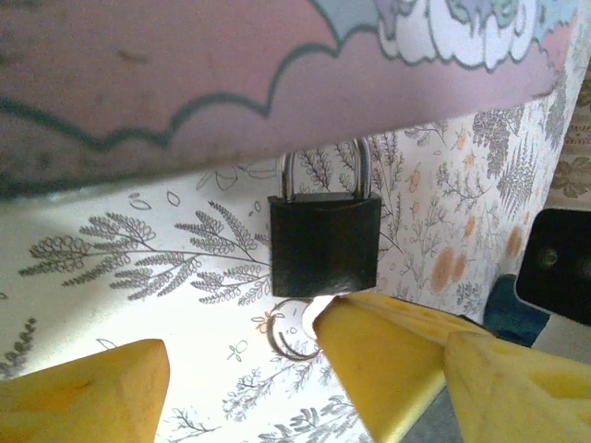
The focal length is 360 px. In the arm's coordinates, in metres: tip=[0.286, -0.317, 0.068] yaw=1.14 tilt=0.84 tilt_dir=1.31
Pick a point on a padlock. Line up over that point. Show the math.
Padlock: pixel (325, 234)
Where the gripper would land: (197, 290)
Error right in the image: about 0.012 m
Error up in the image: about 0.029 m
Image right, in the arm's axes = (cos(yaw), sin(yaw)) = (cos(1.14), sin(1.14)) = (0.418, 0.909)
Image up, in the arm's axes = (-sin(yaw), cos(yaw)) = (-0.909, 0.418)
Move = error right * image right + error up * image up = 0.012 * (0.418, 0.909) + 0.029 * (-0.909, 0.418) = (-0.021, 0.023) m
Goal = tip + move = (0.286, -0.317) + (-0.021, 0.023) = (0.265, -0.294) m
Length of the move = sqrt((-0.021)^2 + 0.023^2) = 0.031 m
Lined up before moving (within 0.02 m)? 0.031 >= 0.02, so no
